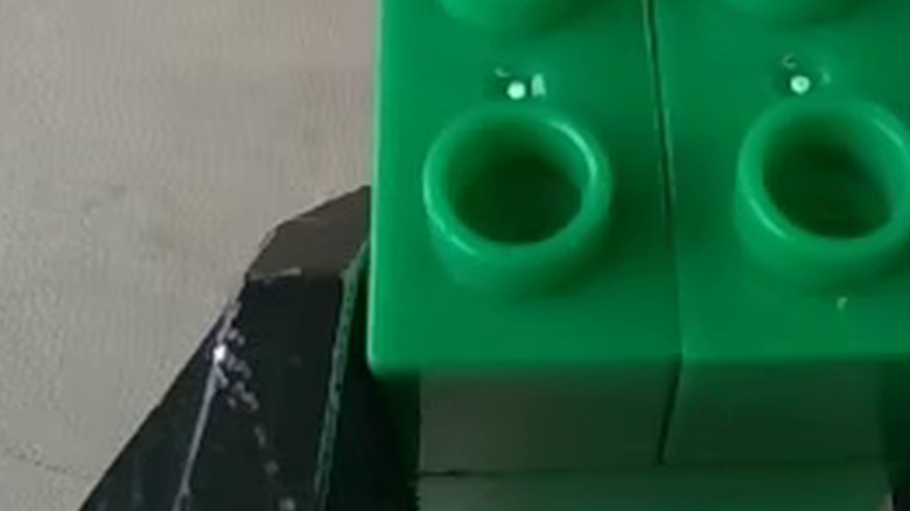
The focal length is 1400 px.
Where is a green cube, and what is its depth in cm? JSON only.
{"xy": [523, 253], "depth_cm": 7.0}
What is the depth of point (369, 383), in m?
0.075
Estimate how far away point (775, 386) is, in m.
0.074
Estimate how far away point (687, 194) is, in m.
0.075
